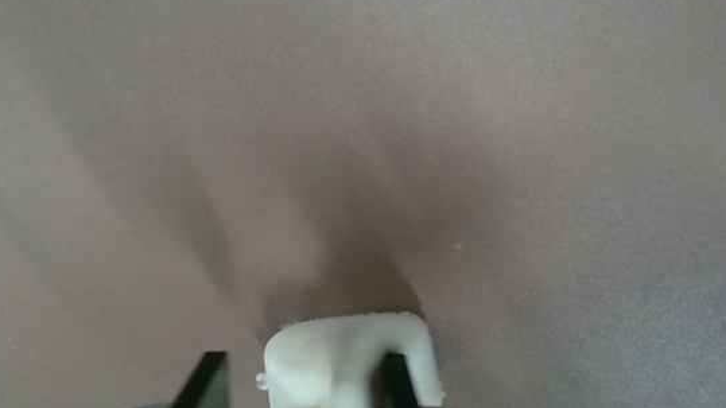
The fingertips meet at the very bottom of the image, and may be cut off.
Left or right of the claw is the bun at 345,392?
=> Right
